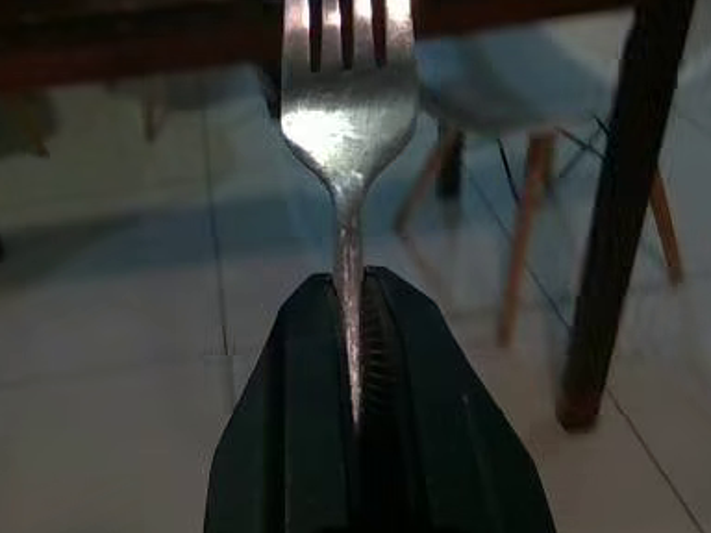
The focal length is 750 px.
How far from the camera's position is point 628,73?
0.785 m

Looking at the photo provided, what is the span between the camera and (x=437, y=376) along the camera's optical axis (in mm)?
82

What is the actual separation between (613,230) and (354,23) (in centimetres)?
84.3

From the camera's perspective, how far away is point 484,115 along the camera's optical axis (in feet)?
3.388

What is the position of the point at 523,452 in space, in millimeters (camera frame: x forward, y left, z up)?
(81, -17, -19)

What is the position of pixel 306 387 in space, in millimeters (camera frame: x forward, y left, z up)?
(83, 5, -13)

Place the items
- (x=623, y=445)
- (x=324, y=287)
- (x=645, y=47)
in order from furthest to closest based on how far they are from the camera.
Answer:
(x=623, y=445) > (x=645, y=47) > (x=324, y=287)

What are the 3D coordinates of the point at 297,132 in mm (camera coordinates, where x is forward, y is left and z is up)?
(123, 10, 22)

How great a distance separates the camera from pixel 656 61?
769 mm

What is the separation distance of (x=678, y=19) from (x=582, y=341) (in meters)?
0.435

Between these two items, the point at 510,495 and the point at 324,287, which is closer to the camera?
the point at 510,495

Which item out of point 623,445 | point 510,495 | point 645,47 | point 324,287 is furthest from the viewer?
point 623,445

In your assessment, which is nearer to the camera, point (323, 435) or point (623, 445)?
point (323, 435)

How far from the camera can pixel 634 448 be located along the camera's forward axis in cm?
107.9

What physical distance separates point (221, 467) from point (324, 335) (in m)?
0.019

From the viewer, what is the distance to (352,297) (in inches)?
3.95

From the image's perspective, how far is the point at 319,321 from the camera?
0.094 metres

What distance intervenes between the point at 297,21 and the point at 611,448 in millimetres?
1050

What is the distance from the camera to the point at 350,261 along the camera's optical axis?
103mm

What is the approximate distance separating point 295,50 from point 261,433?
0.070 meters

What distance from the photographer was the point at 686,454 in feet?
3.521

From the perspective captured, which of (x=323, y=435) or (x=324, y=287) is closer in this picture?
(x=323, y=435)
